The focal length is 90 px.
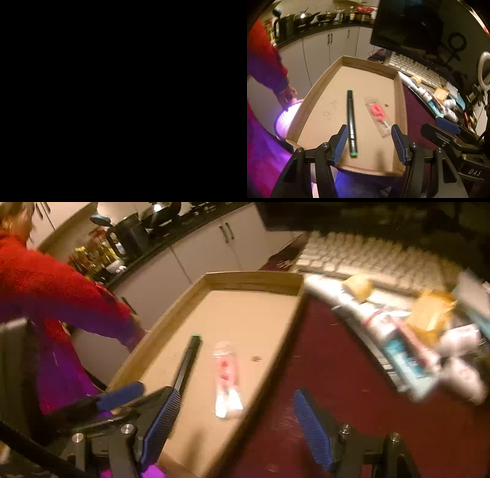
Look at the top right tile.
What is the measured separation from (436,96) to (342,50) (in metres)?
1.356

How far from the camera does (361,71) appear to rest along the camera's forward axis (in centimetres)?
30.4

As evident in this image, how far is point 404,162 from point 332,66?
27.2cm

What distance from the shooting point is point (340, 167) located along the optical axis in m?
0.098

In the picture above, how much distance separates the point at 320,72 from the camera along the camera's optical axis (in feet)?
3.322

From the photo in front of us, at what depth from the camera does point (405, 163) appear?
0.062 m

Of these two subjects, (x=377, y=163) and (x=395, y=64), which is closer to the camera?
(x=377, y=163)

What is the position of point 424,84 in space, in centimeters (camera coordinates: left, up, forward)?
(-24.1, 8.0, 34.2)

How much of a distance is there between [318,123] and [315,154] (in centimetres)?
11.9

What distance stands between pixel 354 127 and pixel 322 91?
12.6cm

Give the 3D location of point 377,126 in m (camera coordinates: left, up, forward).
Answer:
(-0.018, -0.048, 0.189)

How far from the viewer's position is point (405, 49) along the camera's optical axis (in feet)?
1.186

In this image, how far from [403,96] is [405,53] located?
0.286m

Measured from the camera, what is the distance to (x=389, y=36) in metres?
0.339

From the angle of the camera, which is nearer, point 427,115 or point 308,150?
point 308,150

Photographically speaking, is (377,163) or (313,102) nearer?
(377,163)

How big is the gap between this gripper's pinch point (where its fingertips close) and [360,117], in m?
0.065

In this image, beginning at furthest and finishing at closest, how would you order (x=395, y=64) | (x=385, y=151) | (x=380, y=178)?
(x=395, y=64) → (x=385, y=151) → (x=380, y=178)

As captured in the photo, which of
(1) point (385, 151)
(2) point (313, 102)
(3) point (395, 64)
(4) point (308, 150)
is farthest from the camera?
(3) point (395, 64)

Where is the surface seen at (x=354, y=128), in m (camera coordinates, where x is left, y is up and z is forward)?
(0.026, -0.045, 0.165)

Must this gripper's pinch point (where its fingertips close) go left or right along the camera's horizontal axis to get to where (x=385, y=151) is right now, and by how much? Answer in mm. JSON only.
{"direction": "right", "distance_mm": 33}

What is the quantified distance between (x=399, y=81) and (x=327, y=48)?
1.037 meters

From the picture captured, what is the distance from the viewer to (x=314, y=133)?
0.501 ft

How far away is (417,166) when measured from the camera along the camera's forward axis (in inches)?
1.94

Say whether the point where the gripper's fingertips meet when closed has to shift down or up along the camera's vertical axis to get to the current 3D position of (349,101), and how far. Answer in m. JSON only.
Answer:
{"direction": "up", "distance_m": 0.038}

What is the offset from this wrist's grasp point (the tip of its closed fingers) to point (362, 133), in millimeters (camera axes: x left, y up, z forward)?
(12, -24, 43)

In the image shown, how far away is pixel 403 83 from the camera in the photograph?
31.4 centimetres
